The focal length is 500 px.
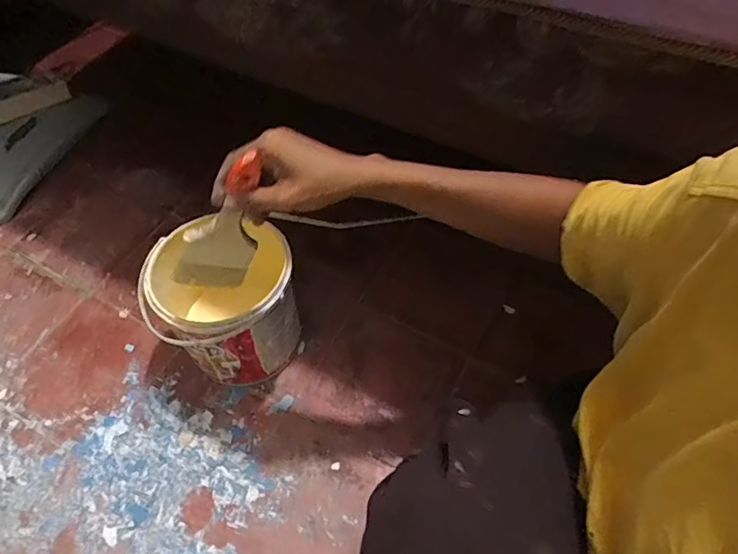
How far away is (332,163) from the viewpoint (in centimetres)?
43.3

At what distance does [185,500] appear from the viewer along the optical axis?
636 millimetres

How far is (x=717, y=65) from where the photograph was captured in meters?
0.399

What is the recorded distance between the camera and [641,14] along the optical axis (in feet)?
1.250

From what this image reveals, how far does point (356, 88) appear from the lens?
22.98 inches

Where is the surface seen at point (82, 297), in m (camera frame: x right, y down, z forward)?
(-0.465, 0.034, 0.808)

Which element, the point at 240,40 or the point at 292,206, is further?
the point at 240,40

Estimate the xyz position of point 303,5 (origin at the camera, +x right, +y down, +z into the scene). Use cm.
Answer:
(-7.1, -29.2, 53.6)

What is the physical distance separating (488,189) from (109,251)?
0.690 metres

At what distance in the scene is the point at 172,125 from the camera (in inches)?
37.97

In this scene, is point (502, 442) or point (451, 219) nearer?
point (502, 442)

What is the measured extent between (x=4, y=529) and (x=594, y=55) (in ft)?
2.739

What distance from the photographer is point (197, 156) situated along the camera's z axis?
989 millimetres

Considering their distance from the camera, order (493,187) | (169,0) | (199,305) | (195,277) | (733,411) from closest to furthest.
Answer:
(733,411)
(493,187)
(195,277)
(169,0)
(199,305)

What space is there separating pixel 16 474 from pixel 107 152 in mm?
589

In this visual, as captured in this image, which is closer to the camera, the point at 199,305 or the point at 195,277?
the point at 195,277

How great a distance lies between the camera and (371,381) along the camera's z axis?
2.394 feet

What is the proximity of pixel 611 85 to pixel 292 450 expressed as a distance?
22.37 inches

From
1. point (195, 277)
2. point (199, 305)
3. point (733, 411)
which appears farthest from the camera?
point (199, 305)

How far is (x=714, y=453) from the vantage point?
22.1 cm

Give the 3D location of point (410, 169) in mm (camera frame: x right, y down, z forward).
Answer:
(36, -94, 434)

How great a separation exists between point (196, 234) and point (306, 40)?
25.0 centimetres

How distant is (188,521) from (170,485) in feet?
0.170
